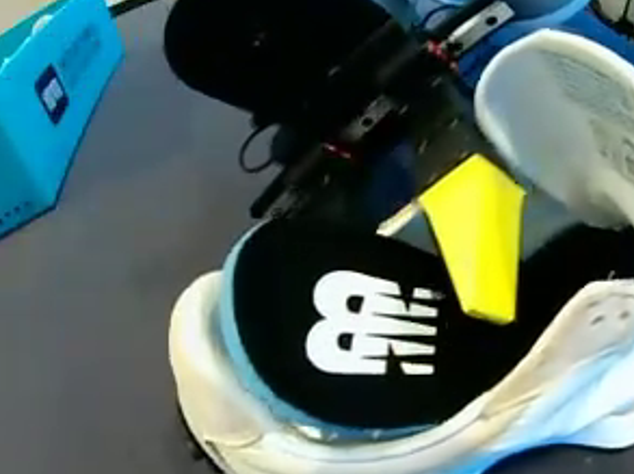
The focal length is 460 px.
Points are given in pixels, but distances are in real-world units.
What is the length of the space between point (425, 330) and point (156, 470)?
17.4 cm

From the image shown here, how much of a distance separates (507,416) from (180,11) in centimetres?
16.6

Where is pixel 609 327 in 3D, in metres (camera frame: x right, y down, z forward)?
(0.077, 0.022, 0.101)

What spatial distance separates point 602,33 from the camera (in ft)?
1.484

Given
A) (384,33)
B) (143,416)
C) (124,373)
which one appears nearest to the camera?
(384,33)

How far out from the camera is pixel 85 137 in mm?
468

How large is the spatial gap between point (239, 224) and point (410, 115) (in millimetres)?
185

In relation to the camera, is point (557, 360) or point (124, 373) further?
point (124, 373)

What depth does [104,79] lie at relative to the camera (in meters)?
0.554

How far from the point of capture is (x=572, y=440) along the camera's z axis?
0.161 meters

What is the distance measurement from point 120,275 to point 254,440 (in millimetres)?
233

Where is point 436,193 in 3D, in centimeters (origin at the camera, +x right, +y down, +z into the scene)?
(3.1, -1.2, 12.1)

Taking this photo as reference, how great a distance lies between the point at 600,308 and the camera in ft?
0.326

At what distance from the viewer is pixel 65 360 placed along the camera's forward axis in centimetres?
26.9

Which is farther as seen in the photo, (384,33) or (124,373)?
(124,373)

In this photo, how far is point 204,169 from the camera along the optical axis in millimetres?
362

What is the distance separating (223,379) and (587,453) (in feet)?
0.555

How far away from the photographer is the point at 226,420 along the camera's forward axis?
0.362 feet

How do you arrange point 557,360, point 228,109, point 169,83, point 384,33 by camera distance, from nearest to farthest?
point 557,360, point 384,33, point 228,109, point 169,83

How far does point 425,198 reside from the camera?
122mm

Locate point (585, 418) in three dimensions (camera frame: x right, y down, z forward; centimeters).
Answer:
(9.6, 6.4, 13.5)

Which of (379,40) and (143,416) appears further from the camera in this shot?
(143,416)
